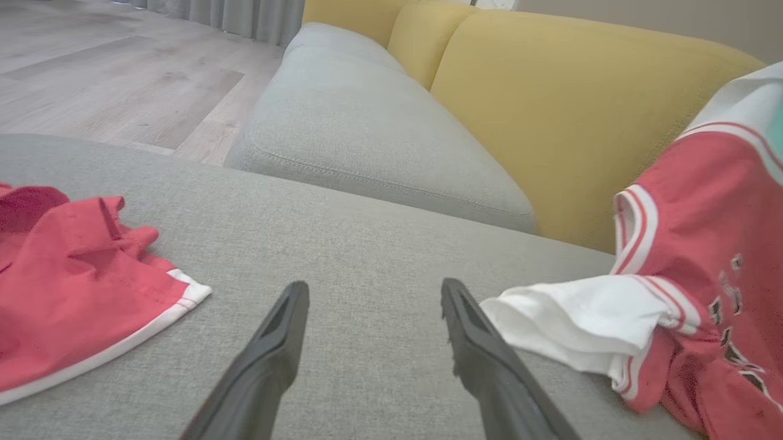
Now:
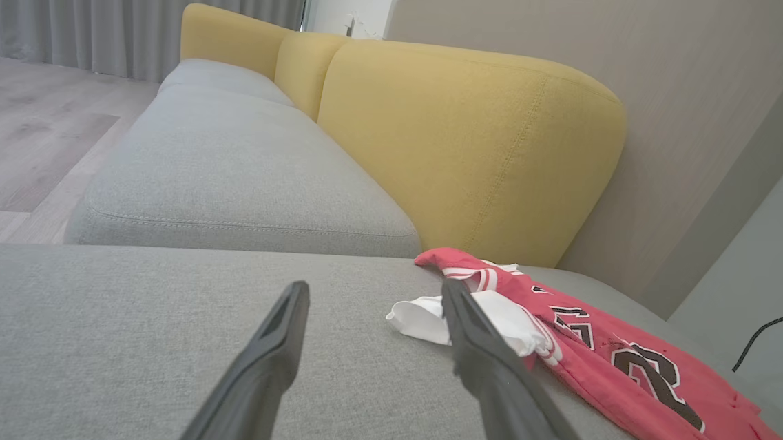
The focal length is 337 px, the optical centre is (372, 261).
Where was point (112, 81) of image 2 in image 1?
[238, 40]
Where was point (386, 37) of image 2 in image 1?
[516, 8]
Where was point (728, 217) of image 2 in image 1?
out of view
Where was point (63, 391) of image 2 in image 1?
[280, 278]
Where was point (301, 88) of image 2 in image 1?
[417, 58]
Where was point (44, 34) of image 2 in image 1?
out of view
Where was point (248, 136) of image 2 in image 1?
[377, 98]
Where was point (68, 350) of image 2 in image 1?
[276, 249]
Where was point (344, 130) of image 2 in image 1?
[460, 103]
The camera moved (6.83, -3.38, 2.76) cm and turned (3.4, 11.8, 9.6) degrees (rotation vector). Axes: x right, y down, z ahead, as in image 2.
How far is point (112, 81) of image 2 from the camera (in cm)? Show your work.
Match in image 1: (238, 40)
Lens distortion: too large to triangulate
Depth by eye ≈ 248.2 cm
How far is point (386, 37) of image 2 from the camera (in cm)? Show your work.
Match in image 1: (516, 8)
Lens distortion: too large to triangulate
Depth by eye ≈ 160.6 cm
